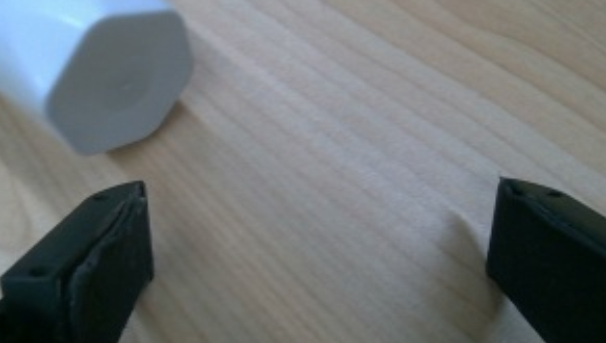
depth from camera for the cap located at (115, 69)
About 87 millimetres.
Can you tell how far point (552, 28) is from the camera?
It's roughly 131 millimetres from the lens.
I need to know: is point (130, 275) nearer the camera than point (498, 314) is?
Yes.
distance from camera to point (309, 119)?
Depth: 118 millimetres.
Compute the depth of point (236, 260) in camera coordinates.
105 millimetres.
